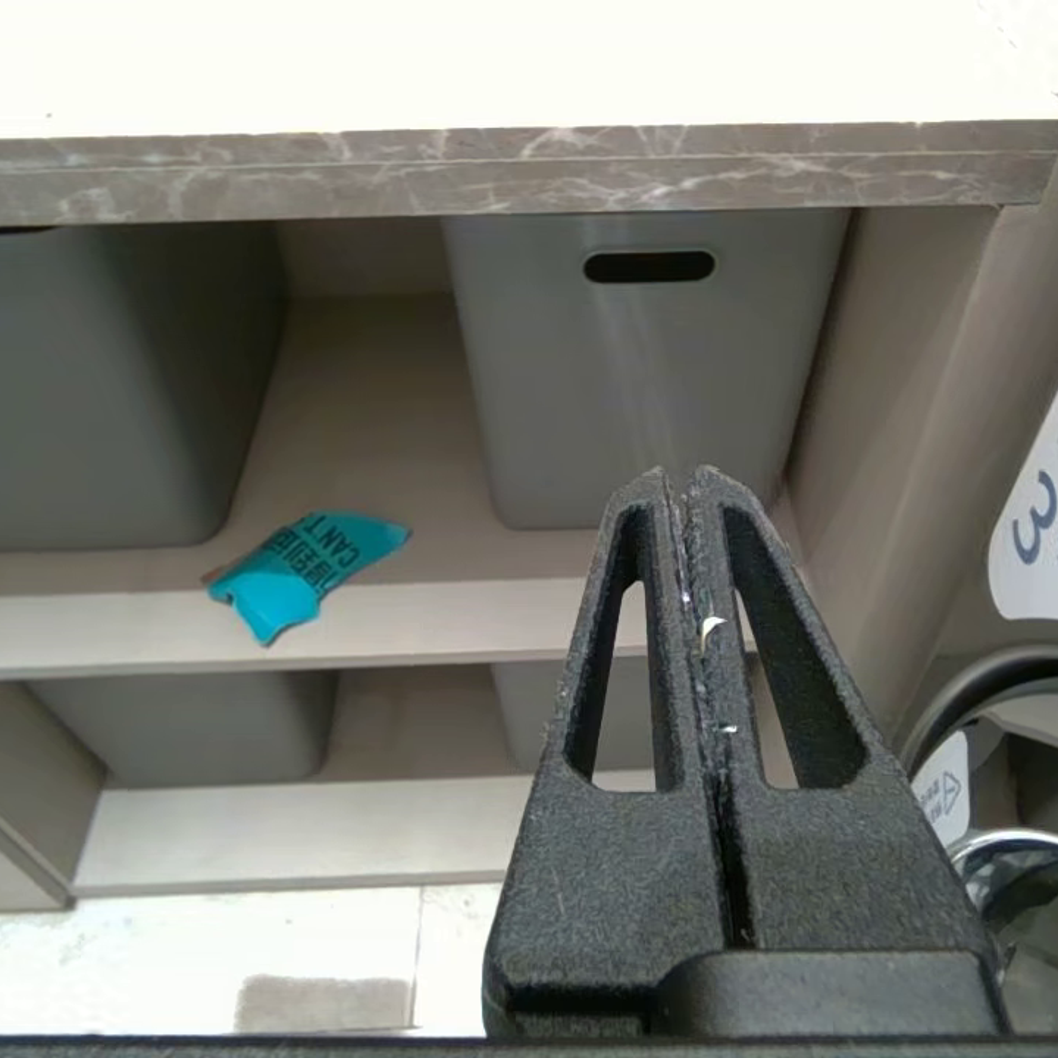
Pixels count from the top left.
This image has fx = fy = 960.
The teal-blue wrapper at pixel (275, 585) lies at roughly 71 cm from the camera.
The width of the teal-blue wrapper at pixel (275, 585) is 6 cm.
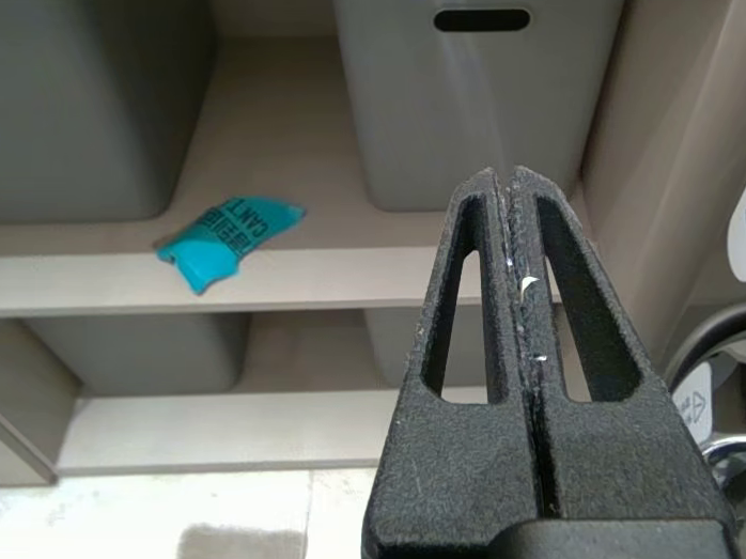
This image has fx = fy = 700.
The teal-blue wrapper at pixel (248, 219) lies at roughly 74 cm from the camera.
